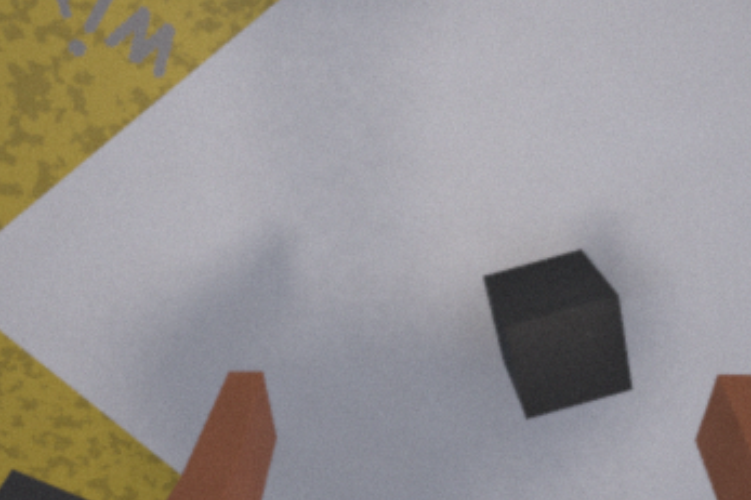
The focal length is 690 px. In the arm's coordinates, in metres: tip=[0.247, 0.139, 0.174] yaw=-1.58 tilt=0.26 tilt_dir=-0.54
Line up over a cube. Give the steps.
Cube: pixel (559, 332)
Where the gripper would land: (432, 233)
Gap right in the image ≈ 0.035 m
Gap up in the image ≈ -0.020 m
Image right, in the arm's axes = (cos(yaw), sin(yaw)) = (cos(-1.58), sin(-1.58)) = (-0.009, -1.000)
Image up, in the arm's axes = (-sin(yaw), cos(yaw)) = (1.000, -0.009)
Move = gap right × image right + gap up × image up = 0.035 × (-0.009, -1.000) + (-0.020) × (1.000, -0.009) = (-0.020, -0.035) m
Goal = tip + move = (0.247, 0.139) + (-0.020, -0.035) = (0.227, 0.104) m
Length of the move = √((-0.020)² + (-0.035)²) = 0.040 m
Lined up to begin with (within 0.02 m)? 0.040 ≥ 0.02, so no
